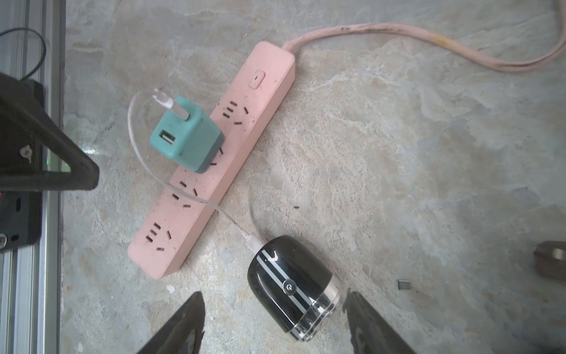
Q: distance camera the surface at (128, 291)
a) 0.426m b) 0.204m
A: b) 0.204m
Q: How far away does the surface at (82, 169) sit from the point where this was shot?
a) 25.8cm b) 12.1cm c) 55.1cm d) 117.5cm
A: b) 12.1cm
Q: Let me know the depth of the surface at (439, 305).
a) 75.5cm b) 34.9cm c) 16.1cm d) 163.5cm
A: c) 16.1cm
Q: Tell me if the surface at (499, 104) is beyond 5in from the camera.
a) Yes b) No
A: a) Yes
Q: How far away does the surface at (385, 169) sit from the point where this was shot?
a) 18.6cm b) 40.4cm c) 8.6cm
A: a) 18.6cm
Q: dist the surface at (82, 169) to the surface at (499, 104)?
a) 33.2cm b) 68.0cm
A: a) 33.2cm
